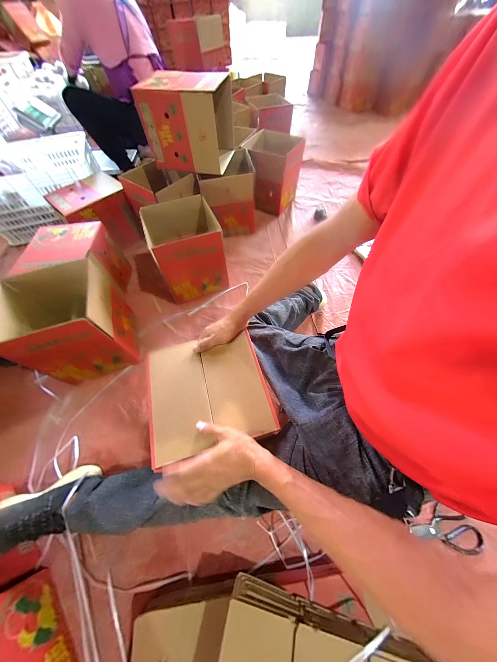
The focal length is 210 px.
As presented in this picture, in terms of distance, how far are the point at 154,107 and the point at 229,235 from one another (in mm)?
559

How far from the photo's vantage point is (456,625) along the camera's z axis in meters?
0.191

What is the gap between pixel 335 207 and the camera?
1.549 metres

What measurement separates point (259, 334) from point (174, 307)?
0.584m

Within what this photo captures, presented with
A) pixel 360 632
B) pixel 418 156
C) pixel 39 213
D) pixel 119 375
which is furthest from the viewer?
pixel 39 213

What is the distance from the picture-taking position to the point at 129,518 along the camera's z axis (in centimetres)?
44.9

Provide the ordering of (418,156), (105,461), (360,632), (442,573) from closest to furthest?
(418,156) → (442,573) → (360,632) → (105,461)

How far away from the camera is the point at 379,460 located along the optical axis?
1.123 ft

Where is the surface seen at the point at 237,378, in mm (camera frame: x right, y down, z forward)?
(-25, 110, 490)

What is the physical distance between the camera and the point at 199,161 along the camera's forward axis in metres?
1.007

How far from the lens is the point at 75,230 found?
2.756ft

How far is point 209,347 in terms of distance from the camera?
499mm

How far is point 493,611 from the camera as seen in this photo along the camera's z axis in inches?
7.37

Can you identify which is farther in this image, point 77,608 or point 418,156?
point 77,608

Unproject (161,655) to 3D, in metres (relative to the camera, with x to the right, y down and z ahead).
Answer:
(-0.150, 0.562, 0.364)

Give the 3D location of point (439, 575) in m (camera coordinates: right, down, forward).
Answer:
(0.194, 0.248, 0.214)

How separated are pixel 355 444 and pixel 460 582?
166 mm

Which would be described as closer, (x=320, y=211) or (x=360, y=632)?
(x=360, y=632)

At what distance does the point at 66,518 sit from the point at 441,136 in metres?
0.888

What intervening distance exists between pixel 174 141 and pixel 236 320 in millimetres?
943

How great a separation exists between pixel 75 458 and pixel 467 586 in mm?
892

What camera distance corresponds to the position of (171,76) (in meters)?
0.838

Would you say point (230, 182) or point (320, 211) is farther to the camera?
point (320, 211)
